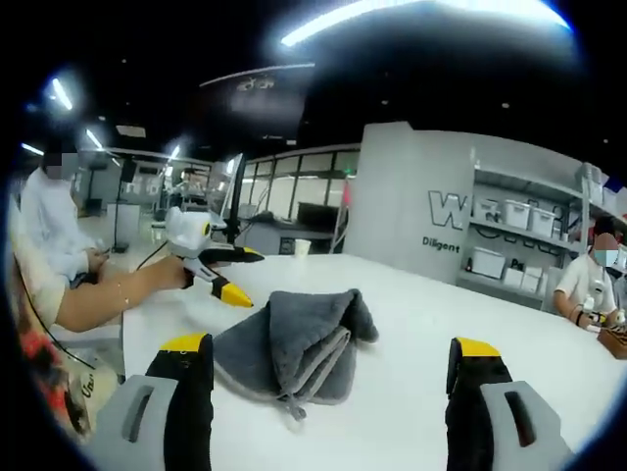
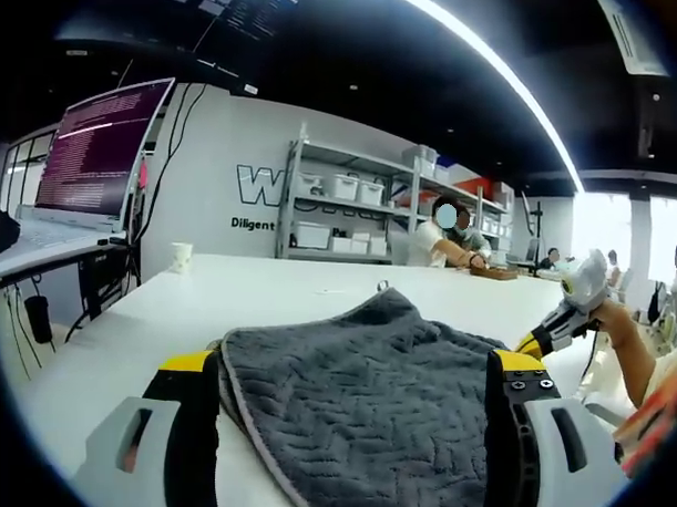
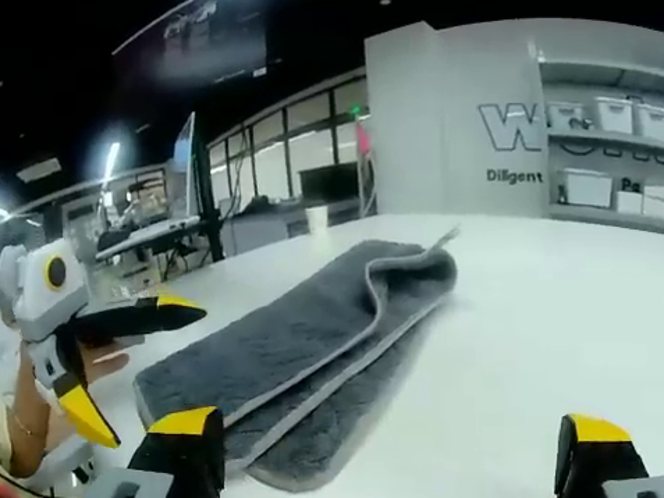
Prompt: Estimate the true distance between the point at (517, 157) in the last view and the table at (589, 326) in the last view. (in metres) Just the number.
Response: 2.54

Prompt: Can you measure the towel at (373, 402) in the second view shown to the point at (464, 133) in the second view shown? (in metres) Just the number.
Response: 3.86

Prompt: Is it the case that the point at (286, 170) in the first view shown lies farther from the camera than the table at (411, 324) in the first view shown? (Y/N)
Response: Y

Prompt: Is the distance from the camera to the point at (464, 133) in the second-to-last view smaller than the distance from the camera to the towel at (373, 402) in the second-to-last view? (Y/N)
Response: N

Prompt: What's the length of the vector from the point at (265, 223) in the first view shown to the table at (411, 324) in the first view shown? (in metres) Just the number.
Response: 2.33

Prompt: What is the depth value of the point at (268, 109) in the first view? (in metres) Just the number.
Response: 0.59

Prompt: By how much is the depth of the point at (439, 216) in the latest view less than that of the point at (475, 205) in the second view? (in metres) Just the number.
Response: 2.78

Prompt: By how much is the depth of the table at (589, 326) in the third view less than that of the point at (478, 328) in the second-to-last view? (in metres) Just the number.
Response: 0.19

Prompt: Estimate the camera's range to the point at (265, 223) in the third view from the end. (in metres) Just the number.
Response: 2.50

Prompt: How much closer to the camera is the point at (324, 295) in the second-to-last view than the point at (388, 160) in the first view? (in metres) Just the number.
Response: 2.14

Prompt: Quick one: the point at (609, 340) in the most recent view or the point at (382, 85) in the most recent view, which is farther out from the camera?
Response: point at (382, 85) in the most recent view

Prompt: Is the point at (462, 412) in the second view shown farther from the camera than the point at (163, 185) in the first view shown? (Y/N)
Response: N

